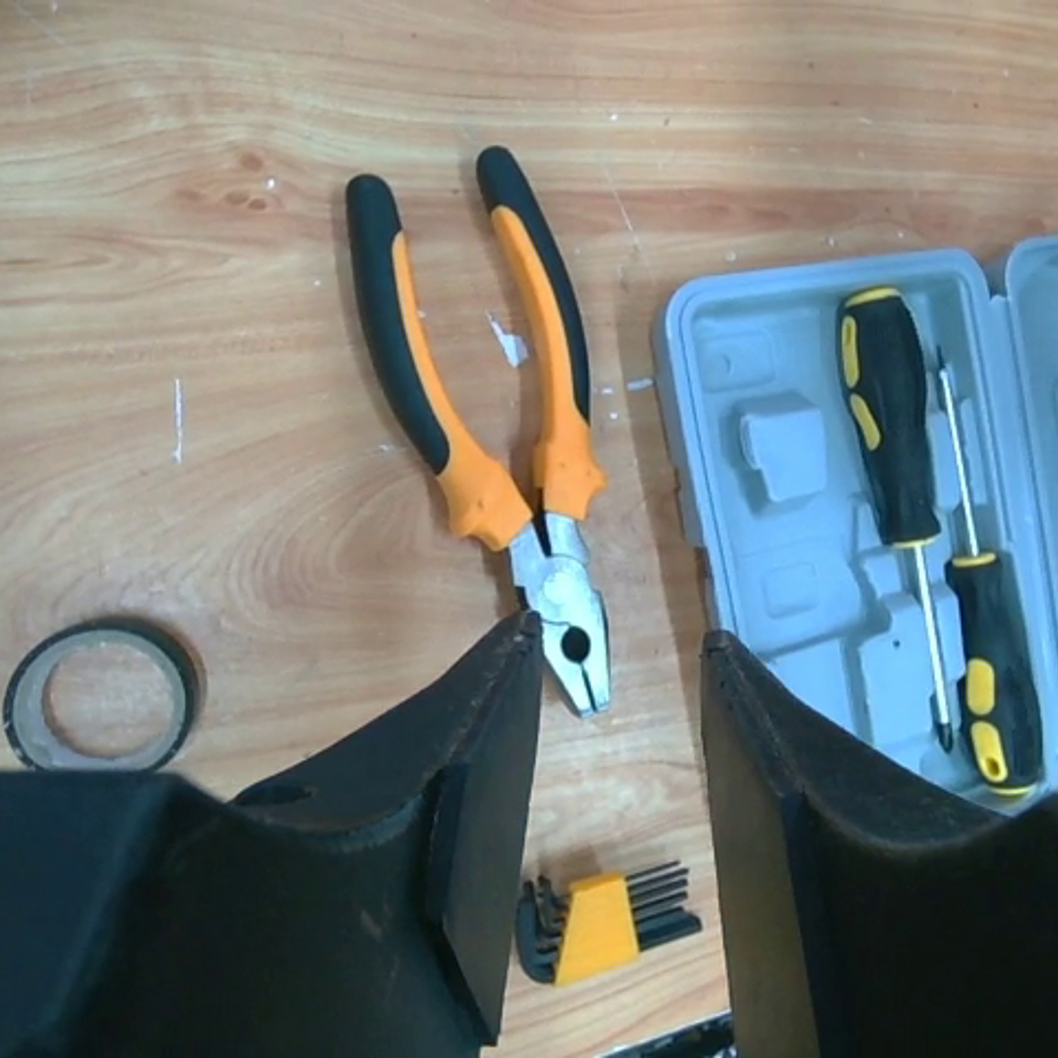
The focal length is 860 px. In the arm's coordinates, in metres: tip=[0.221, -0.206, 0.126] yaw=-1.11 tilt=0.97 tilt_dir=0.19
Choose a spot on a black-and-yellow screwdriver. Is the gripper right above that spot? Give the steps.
Black-and-yellow screwdriver: at (880, 347)
Where the gripper would land: (487, 612)
Error right in the image ≈ 0.116 m
Error up in the image ≈ 0.085 m
Image right, in the arm's axes = (cos(yaw), sin(yaw)) = (cos(-1.11), sin(-1.11)) = (0.445, -0.896)
Image up, in the arm's axes = (-sin(yaw), cos(yaw)) = (0.896, 0.445)
Move = error right · image right + error up · image up = 0.116 · (0.445, -0.896) + 0.085 · (0.896, 0.445) = (0.128, -0.066) m
New position = tip + move = (0.221, -0.206) + (0.128, -0.066) = (0.349, -0.272) m
Length of the move = √(0.128² + (-0.066)²) = 0.144 m
Lined up (within 0.02 m)? 0.144 ≥ 0.02, so no
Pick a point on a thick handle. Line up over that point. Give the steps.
Thick handle: at (488, 508)
Where the gripper would land: (487, 612)
Error right in the image ≈ -0.005 m
Error up in the image ≈ 0.029 m
Image right, in the arm's axes = (cos(yaw), sin(yaw)) = (cos(-1.11), sin(-1.11)) = (0.445, -0.896)
Image up, in the arm's axes = (-sin(yaw), cos(yaw)) = (0.896, 0.445)
Move = error right · image right + error up · image up = -0.005 · (0.445, -0.896) + 0.029 · (0.896, 0.445) = (0.024, 0.017) m
New position = tip + move = (0.221, -0.206) + (0.024, 0.017) = (0.245, -0.189) m
Length of the move = √(0.024² + 0.017²) = 0.029 m
Lined up to begin with (within 0.02 m)? 0.029 ≥ 0.02, so no
